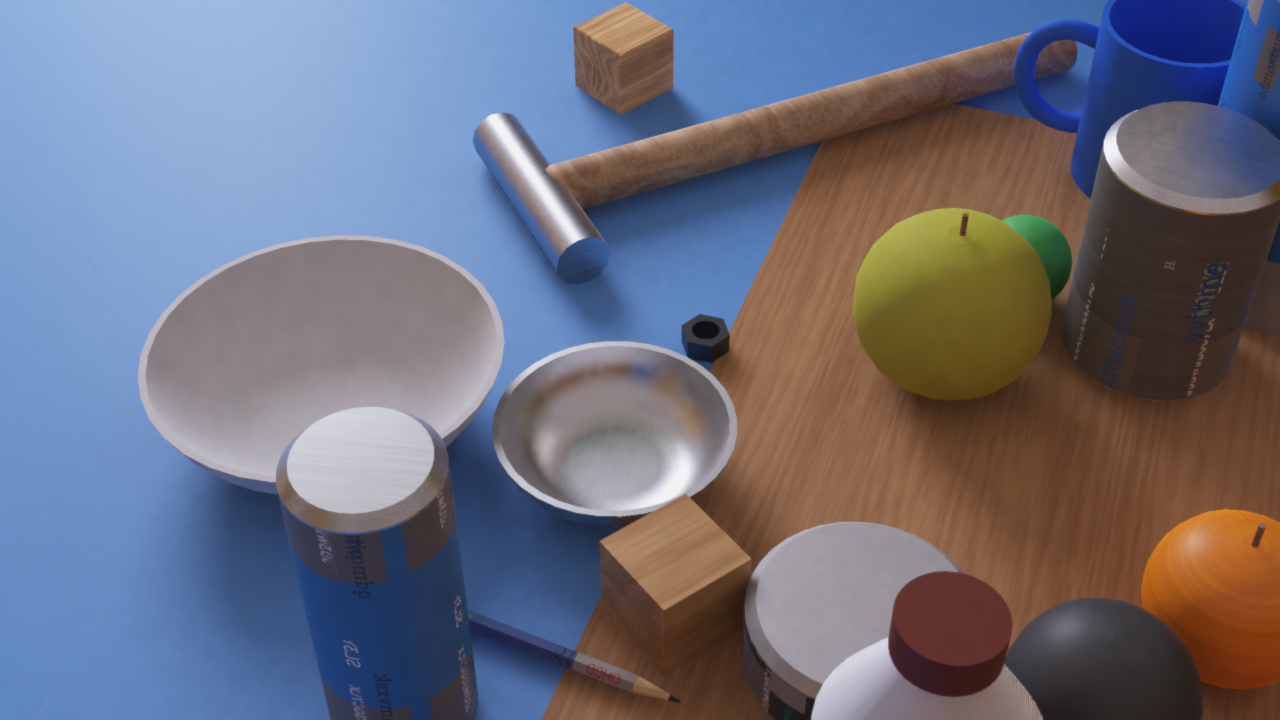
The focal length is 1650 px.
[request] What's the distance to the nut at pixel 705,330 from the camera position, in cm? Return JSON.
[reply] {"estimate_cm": 73.9}
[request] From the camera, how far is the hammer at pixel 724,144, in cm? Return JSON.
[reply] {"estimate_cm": 81.7}
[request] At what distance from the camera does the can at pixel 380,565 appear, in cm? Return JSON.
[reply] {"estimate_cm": 50.1}
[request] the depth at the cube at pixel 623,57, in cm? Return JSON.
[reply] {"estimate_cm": 84.7}
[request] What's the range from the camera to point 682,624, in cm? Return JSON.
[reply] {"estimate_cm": 59.4}
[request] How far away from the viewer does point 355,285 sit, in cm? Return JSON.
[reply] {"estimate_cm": 73.6}
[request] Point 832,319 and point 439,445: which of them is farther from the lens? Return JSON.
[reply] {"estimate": "point 832,319"}
